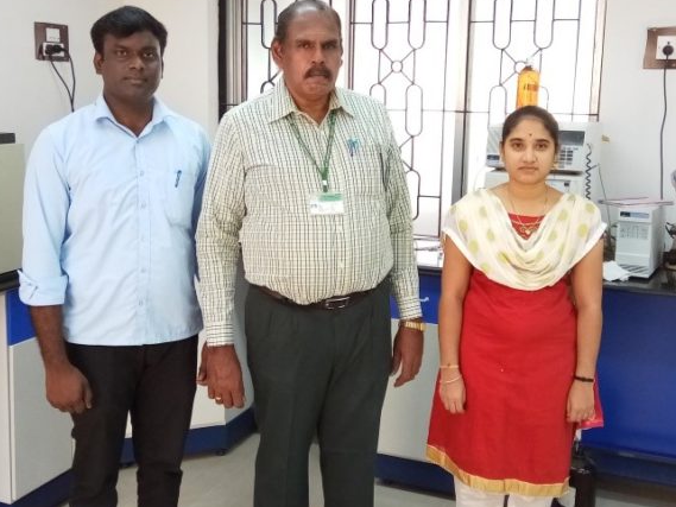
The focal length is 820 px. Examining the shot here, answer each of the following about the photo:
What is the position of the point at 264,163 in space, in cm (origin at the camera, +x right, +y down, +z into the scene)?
(-17, -21, 193)

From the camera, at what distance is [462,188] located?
3.46 m

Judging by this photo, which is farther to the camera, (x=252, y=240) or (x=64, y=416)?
(x=64, y=416)

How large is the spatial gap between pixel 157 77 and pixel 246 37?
1833mm

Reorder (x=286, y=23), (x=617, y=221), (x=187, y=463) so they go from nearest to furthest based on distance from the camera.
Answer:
(x=286, y=23) < (x=617, y=221) < (x=187, y=463)

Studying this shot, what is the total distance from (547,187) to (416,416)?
119 cm

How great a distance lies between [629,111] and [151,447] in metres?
2.10

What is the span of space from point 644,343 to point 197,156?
6.34 ft

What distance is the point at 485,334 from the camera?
2.19m

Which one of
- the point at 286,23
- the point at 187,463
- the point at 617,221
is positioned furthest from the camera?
the point at 187,463

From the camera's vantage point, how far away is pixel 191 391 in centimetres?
214

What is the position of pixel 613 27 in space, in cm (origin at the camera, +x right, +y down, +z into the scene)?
(103, -84, 303)

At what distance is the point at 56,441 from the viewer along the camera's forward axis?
2832mm

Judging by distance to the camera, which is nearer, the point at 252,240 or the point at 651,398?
the point at 252,240

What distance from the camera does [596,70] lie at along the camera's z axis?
3170 millimetres

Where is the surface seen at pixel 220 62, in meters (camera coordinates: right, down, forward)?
(-0.54, -0.89, 3.76)

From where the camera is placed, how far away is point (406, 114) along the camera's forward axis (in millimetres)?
3483

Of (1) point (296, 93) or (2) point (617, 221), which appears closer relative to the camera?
(1) point (296, 93)

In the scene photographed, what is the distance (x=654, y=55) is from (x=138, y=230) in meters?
2.04

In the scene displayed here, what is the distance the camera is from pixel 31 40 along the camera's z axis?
127 inches

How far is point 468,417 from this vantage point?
7.37 ft

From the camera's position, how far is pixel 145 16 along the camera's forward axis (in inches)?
76.2

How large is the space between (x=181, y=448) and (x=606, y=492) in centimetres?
180
